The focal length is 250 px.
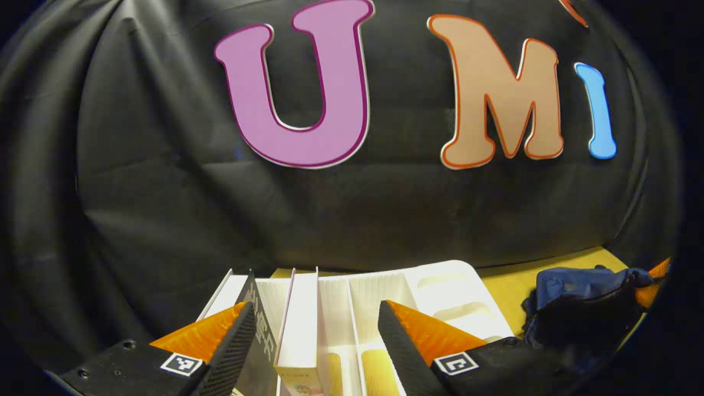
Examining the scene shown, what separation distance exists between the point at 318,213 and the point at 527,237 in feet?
1.64

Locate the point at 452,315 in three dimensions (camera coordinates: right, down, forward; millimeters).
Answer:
(129, 164, 254)

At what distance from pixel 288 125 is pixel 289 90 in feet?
0.21

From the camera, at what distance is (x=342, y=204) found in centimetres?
42.7

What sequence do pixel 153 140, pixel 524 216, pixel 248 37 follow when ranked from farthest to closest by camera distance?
pixel 524 216 → pixel 153 140 → pixel 248 37

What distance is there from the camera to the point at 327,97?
0.33 meters

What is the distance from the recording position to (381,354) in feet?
1.02

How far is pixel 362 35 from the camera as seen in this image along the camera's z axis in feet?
0.96

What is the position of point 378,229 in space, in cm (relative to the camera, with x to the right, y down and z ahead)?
(5.1, 6.6, 45.4)

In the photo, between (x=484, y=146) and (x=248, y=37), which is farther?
(x=484, y=146)

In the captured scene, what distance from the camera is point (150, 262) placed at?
1.221ft

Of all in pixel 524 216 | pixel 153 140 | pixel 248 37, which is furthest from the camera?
pixel 524 216

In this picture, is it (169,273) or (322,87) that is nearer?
(322,87)

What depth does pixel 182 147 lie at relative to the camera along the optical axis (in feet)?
1.22

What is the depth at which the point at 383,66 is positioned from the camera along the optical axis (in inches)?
12.44

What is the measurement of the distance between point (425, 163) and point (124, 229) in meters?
0.60

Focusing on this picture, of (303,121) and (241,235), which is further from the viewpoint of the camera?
(241,235)

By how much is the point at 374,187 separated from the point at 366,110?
14.4 cm

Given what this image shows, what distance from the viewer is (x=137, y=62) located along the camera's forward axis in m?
0.27

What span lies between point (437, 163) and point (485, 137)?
105mm

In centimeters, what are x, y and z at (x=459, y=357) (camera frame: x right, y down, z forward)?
(4.5, 7.0, 7.0)

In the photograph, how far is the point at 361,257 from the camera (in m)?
0.49

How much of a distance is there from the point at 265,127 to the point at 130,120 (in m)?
0.30
